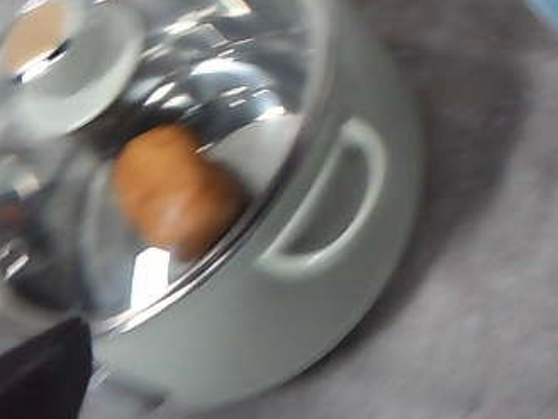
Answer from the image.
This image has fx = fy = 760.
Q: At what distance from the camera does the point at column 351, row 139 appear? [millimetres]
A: Depth: 334 mm.
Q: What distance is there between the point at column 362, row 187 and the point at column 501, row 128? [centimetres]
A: Just about 13.3 cm.
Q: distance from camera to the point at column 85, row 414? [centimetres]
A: 50.2 cm.
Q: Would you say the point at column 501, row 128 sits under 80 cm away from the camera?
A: yep
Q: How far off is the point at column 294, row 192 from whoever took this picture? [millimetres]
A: Approximately 326 mm.
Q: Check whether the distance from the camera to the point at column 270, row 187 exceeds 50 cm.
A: nope
